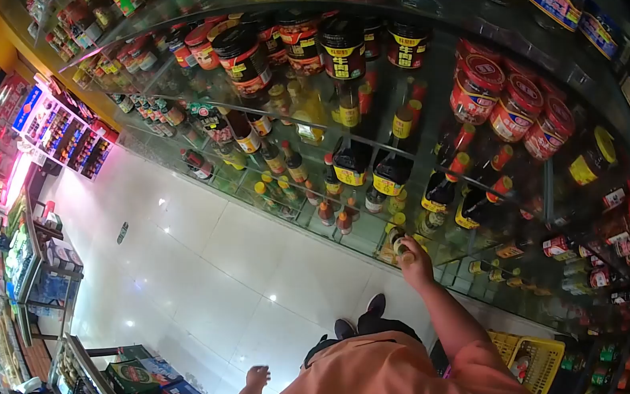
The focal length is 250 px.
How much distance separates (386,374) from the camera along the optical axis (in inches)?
12.10

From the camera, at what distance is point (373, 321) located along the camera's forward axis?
1347 mm

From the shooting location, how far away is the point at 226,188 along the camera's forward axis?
1.579 m

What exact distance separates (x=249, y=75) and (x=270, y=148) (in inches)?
21.36

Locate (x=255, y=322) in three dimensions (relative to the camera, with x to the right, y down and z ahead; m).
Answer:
(-0.430, 0.908, 1.579)

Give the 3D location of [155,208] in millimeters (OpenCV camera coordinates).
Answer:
(-1588, 104, 2074)

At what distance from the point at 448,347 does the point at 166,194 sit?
2.438 metres

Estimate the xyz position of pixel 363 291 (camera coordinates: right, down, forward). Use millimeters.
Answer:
(322, 607, 1486)

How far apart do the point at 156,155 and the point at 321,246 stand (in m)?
1.601

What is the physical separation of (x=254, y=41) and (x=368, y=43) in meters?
0.179

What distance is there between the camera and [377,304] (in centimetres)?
143.3

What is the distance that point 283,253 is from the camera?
161.8cm

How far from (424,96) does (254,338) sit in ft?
5.837

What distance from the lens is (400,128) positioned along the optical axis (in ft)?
1.256

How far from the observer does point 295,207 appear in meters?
1.431

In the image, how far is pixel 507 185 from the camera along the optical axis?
349 millimetres

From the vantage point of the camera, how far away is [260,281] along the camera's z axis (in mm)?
1602
